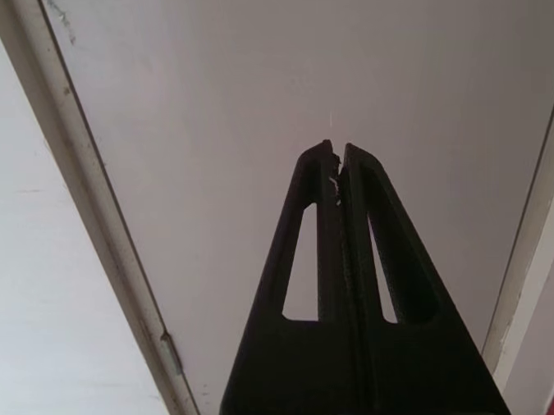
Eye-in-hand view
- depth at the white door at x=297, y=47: 515 mm.
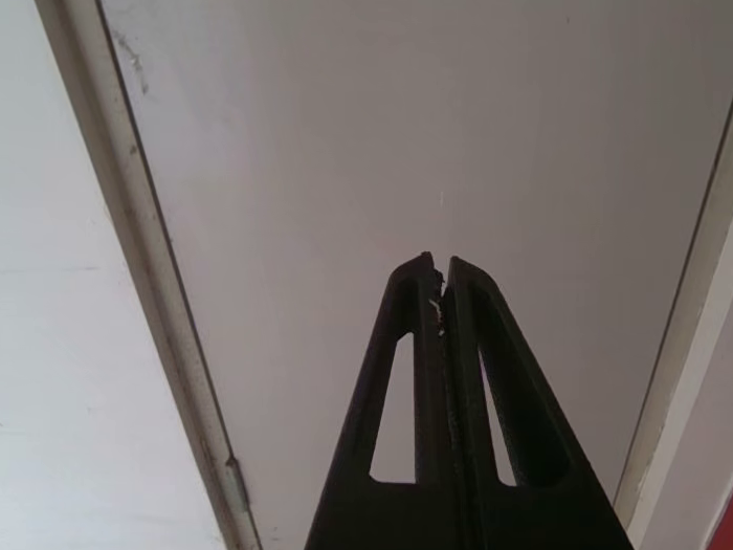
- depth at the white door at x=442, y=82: 563 mm.
